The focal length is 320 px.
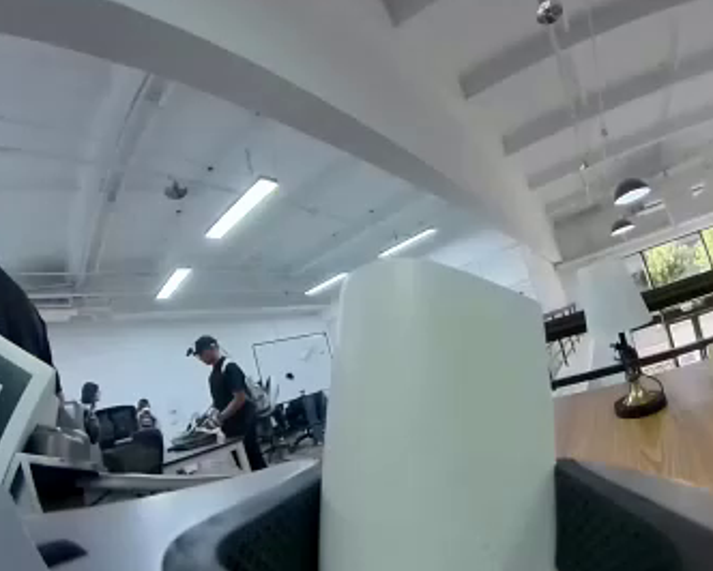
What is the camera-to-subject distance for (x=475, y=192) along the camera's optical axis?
2663 millimetres

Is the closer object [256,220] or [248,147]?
[248,147]

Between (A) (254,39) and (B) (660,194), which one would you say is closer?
(A) (254,39)

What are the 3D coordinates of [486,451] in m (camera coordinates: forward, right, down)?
(0.066, 0.029, 0.039)

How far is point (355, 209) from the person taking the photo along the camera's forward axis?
5470 millimetres

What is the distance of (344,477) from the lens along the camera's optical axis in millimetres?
70

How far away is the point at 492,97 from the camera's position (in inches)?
133.77

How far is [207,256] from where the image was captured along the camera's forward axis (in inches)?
229.24

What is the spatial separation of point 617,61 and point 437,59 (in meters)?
2.209

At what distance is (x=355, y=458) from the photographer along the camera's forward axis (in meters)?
0.071

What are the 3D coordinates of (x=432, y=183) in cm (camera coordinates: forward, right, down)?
(227.4, 53.2, -75.2)

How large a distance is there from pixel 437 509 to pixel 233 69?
1506mm

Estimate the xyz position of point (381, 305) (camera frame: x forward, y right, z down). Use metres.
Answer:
(0.082, 0.006, 0.005)

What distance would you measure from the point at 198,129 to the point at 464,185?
2.786m

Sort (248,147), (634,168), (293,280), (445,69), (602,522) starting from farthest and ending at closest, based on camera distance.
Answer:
(293,280) → (634,168) → (248,147) → (445,69) → (602,522)

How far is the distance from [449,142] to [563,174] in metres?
3.237

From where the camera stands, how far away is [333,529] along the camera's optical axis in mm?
68

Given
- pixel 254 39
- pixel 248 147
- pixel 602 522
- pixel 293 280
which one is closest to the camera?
pixel 602 522

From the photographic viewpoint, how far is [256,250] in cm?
603.4

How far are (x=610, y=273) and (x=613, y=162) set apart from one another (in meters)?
5.418

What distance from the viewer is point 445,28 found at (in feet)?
8.492

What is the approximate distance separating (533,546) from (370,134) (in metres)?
1.834

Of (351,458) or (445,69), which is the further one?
(445,69)
